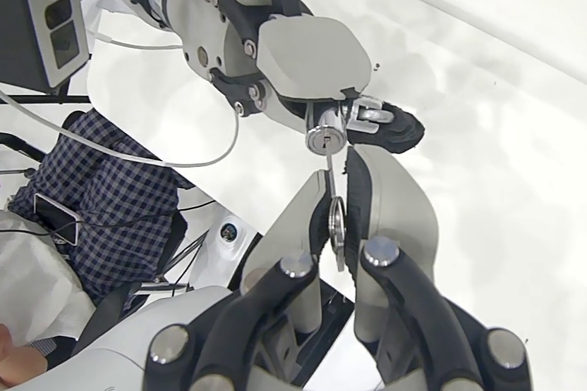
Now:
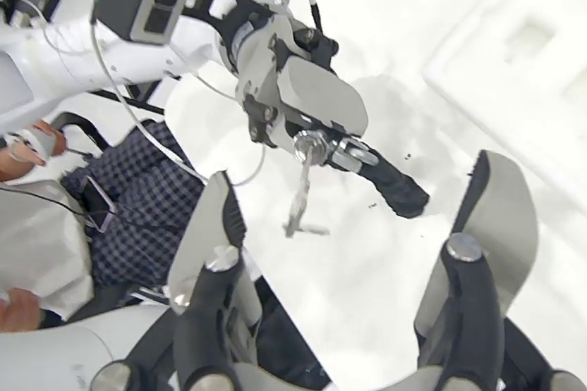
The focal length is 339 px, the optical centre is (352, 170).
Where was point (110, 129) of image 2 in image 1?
[38, 137]
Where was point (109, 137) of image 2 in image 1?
[41, 146]
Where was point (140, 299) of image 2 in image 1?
[146, 295]
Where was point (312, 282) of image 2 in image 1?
hidden
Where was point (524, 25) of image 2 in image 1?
out of view
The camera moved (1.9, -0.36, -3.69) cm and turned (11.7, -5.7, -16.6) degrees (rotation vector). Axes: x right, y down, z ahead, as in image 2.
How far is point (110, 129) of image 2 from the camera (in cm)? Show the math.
Same point in image 1: (38, 137)
Lens distortion: too large to triangulate
Depth by eye ≈ 189.0 cm
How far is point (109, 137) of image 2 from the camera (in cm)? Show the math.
Same point in image 1: (41, 146)
Lens distortion: too large to triangulate
Depth by eye ≈ 187.5 cm
